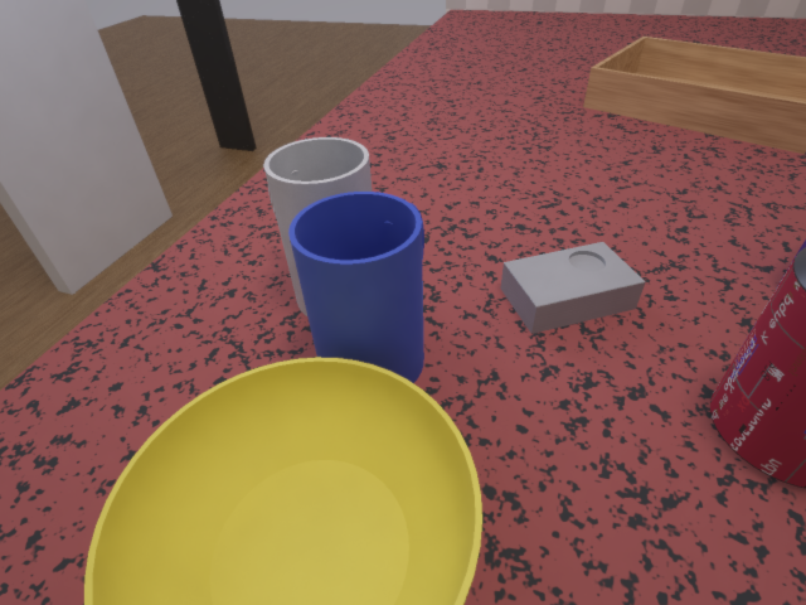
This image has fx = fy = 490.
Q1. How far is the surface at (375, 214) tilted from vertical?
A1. 0°

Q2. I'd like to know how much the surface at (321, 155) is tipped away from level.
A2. 90°

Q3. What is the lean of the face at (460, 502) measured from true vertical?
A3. 22°

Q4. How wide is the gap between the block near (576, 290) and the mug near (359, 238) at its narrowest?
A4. 64mm

